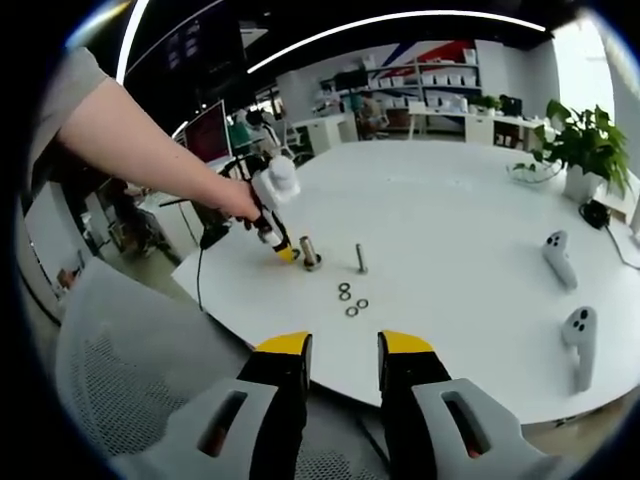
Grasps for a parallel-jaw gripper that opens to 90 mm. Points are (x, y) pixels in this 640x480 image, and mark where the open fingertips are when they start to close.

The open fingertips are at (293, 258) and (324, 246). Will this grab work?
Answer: Yes

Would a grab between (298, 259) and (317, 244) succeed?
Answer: Yes

